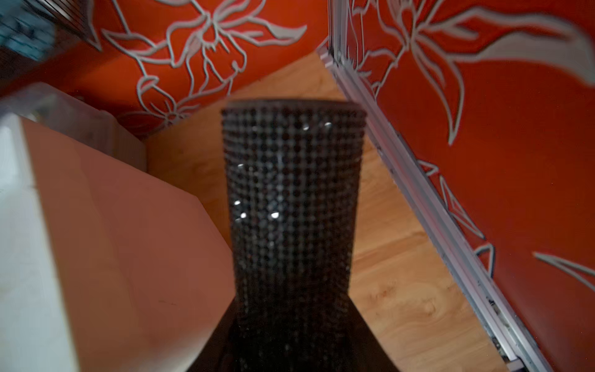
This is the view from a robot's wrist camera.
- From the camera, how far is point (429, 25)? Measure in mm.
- Approx. 273 mm
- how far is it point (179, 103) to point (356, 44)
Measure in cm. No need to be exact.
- Approx. 44 cm
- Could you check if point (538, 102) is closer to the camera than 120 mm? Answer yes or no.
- No
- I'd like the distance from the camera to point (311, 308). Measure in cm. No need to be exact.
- Approx. 6 cm
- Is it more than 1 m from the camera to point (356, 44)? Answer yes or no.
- No
